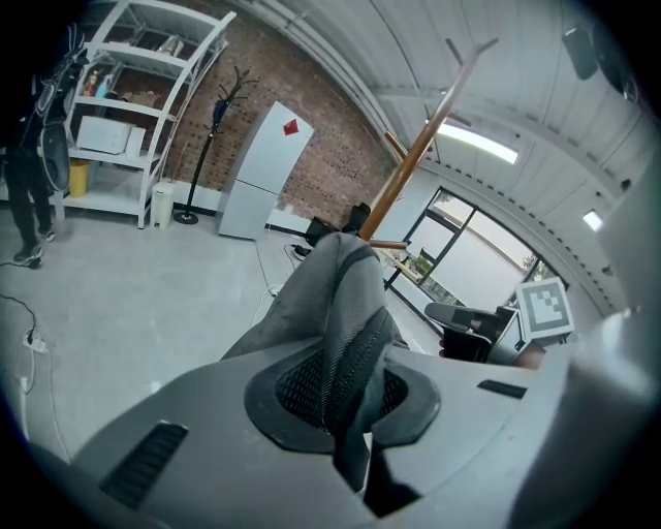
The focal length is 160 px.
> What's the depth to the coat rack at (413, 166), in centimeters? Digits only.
27.8
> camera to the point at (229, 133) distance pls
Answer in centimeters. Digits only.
126.0
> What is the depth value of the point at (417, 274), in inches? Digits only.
79.2
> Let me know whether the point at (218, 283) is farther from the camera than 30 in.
yes
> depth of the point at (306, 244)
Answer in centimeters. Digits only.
270.5
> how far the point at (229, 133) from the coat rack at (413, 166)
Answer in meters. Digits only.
2.102
